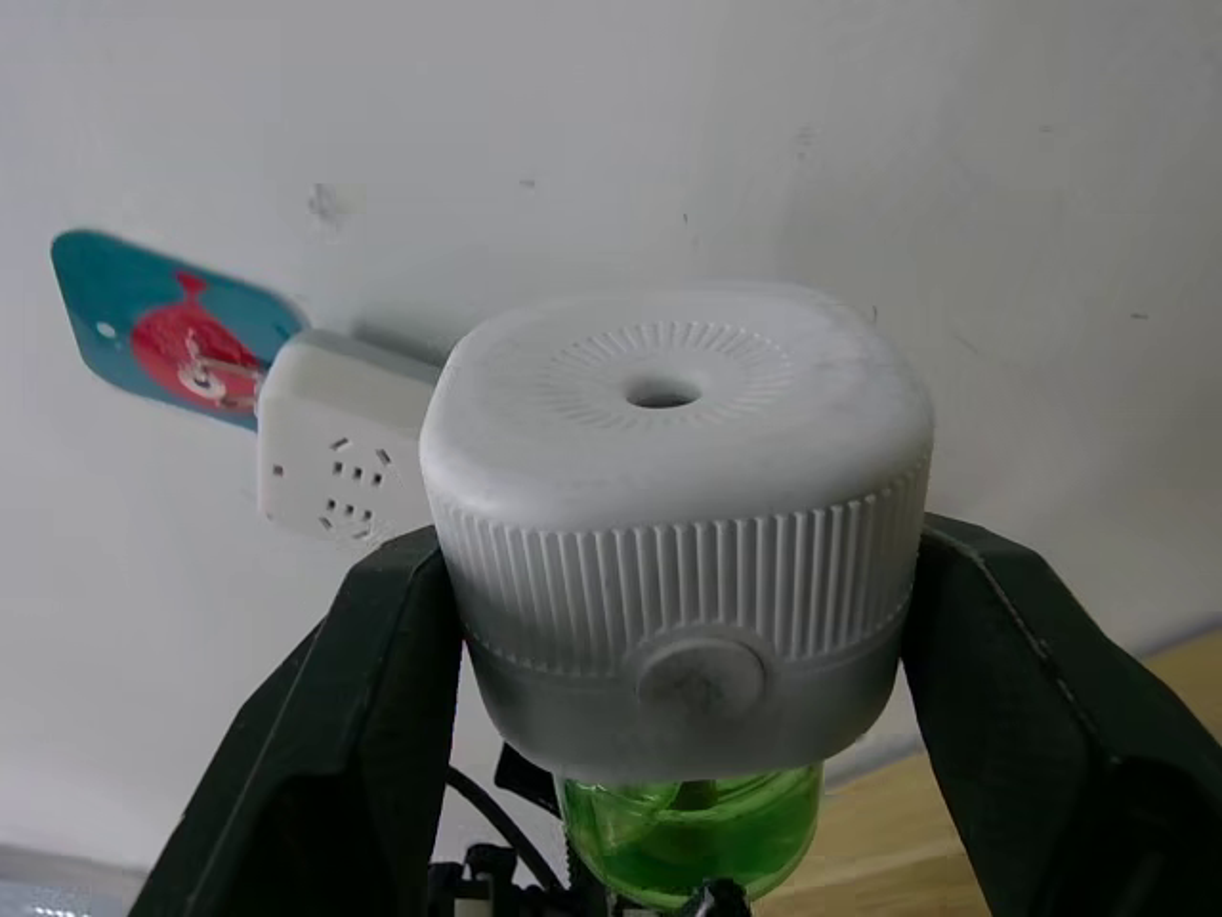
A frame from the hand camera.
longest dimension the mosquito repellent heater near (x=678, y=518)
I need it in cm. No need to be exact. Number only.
8
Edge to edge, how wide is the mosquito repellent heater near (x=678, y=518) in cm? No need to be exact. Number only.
5
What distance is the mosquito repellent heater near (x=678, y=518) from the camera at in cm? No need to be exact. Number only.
7
